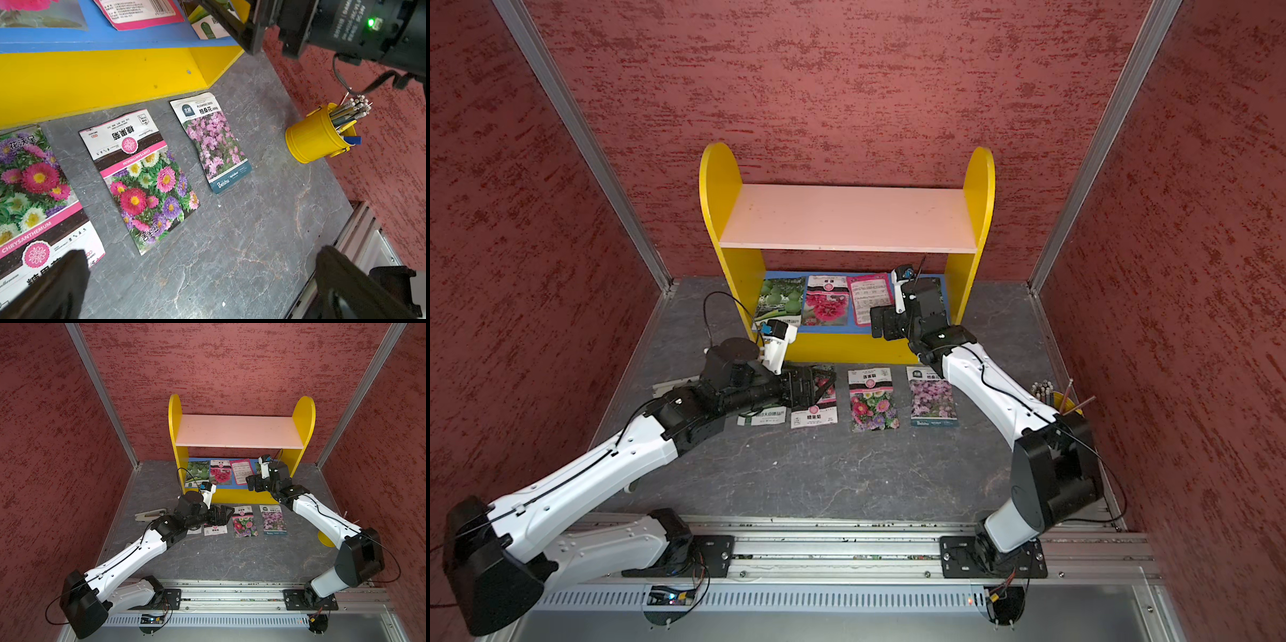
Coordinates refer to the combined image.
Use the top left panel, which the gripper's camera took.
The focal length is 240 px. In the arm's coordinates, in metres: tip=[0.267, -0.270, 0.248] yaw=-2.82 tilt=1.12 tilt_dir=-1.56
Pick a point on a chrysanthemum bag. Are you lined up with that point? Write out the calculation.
Chrysanthemum bag: pixel (2, 192)
Where the gripper would land if lowered vertically: (87, 276)
Gap right in the picture ≈ -0.102 m
Gap up in the picture ≈ 0.071 m
Picture right, in the arm's axes = (cos(yaw), sin(yaw)) = (cos(-2.82), sin(-2.82)) = (-0.949, -0.316)
Picture up, in the arm's axes = (-sin(yaw), cos(yaw)) = (0.316, -0.949)
Move = gap right · picture right + gap up · picture up = -0.102 · (-0.949, -0.316) + 0.071 · (0.316, -0.949) = (0.119, -0.035) m
New position = tip + move = (0.267, -0.270) + (0.119, -0.035) = (0.386, -0.305) m
Distance to move = √(0.119² + (-0.035)²) = 0.124 m
Lined up (within 0.02 m)? 0.124 ≥ 0.02, so no
